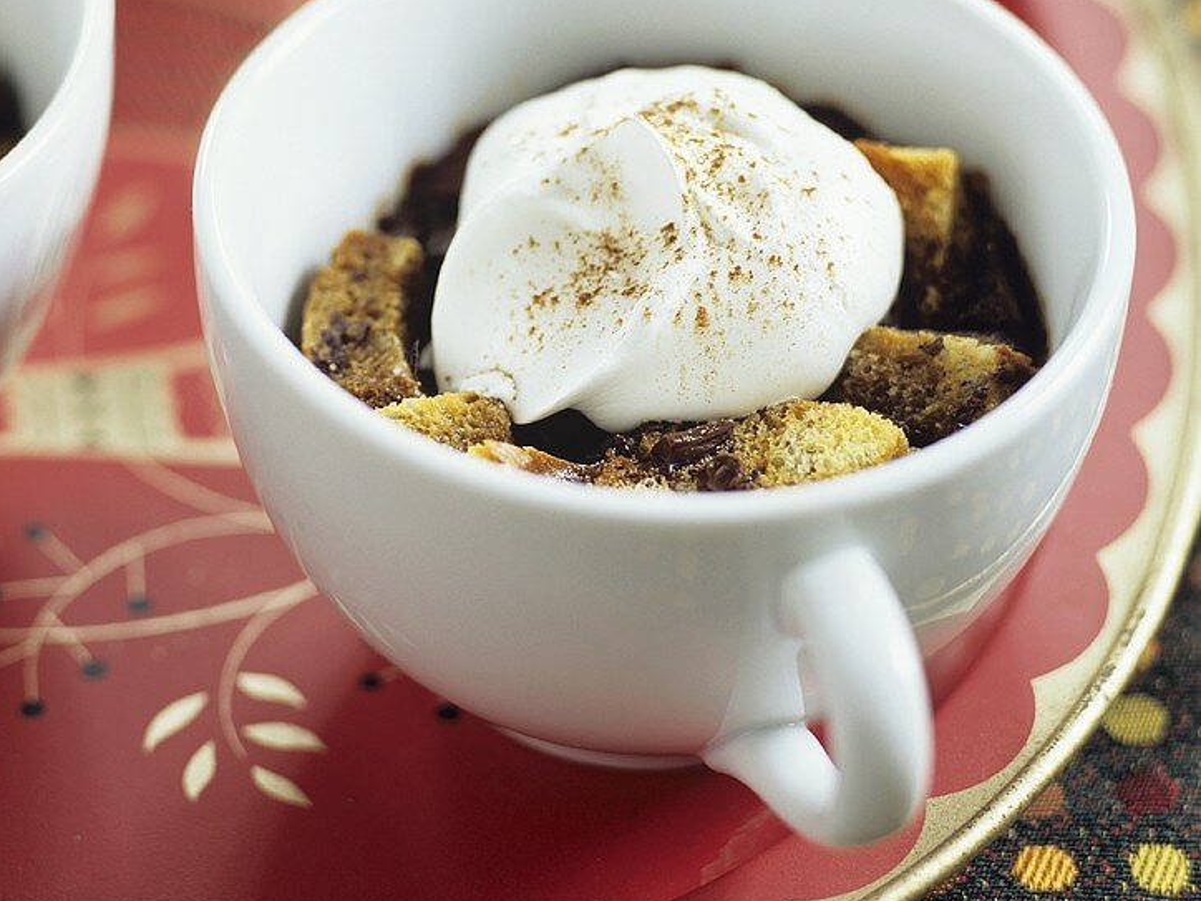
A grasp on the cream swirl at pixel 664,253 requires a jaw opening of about 50 mm.
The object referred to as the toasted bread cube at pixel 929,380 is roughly 20 mm long.
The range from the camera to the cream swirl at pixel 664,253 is 358 mm.
